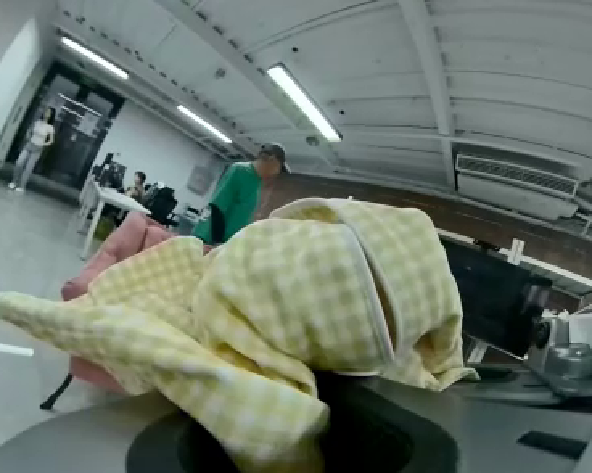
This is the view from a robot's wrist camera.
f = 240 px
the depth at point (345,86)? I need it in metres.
2.45
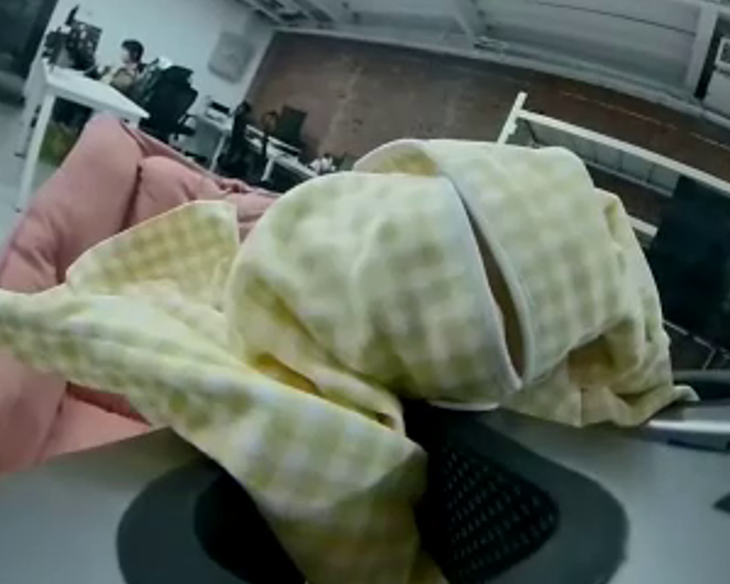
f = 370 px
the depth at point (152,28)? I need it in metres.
3.61
